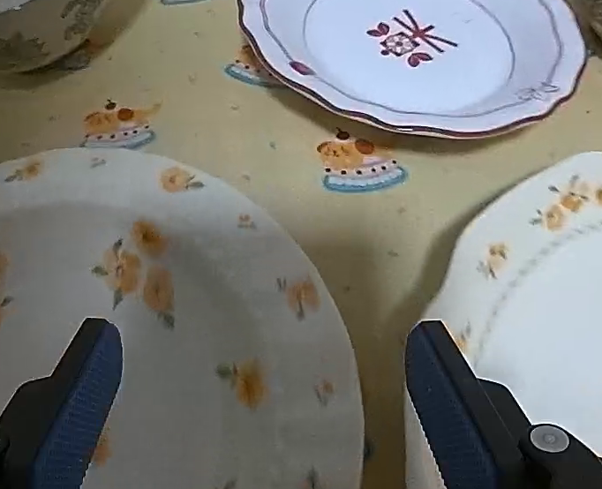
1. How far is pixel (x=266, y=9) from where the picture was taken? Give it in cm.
Approximately 24.6 centimeters.
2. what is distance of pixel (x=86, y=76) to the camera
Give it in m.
Approximately 0.266 meters.
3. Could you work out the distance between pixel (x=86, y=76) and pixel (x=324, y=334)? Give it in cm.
Approximately 19.8 centimeters.
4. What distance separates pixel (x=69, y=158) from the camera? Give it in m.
Approximately 0.197 meters.
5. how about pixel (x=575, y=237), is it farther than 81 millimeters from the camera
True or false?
True.
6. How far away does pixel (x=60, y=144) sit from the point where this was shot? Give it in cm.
Approximately 24.2 centimeters.
